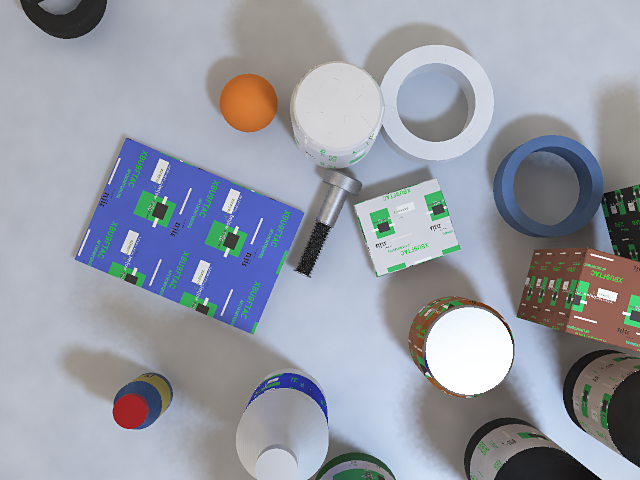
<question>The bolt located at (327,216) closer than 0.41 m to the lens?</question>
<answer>No</answer>
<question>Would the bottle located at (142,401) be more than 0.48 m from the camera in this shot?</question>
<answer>Yes</answer>
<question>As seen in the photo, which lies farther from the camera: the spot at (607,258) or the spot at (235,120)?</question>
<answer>That's the spot at (235,120).</answer>
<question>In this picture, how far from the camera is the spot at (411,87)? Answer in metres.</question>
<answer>That's 1.015 m.</answer>
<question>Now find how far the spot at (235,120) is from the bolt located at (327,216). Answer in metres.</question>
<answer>The distance is about 0.128 m.</answer>
